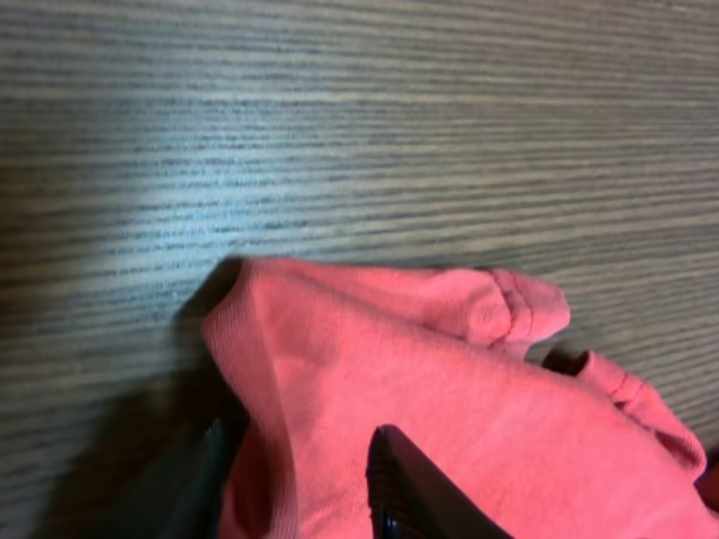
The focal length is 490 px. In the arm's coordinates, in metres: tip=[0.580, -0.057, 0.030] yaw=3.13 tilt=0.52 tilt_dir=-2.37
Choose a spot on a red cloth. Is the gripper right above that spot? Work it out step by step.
Red cloth: at (355, 349)
Going straight down, the gripper lands at: (270, 415)
Gap right in the image ≈ 0.022 m
Gap up in the image ≈ 0.012 m
Image right, in the arm's axes = (cos(yaw), sin(yaw)) = (cos(3.13), sin(3.13)) = (-1.000, 0.012)
Image up, in the arm's axes = (-sin(yaw), cos(yaw)) = (-0.012, -1.000)
Move = gap right × image right + gap up × image up = 0.022 × (-1.000, 0.012) + 0.012 × (-0.012, -1.000) = (-0.022, -0.012) m
Goal = tip + move = (0.580, -0.057) + (-0.022, -0.012) = (0.558, -0.069) m
Distance to move = √((-0.022)² + (-0.012)²) = 0.025 m
Lined up (within 0.02 m)? 0.025 ≥ 0.02, so no
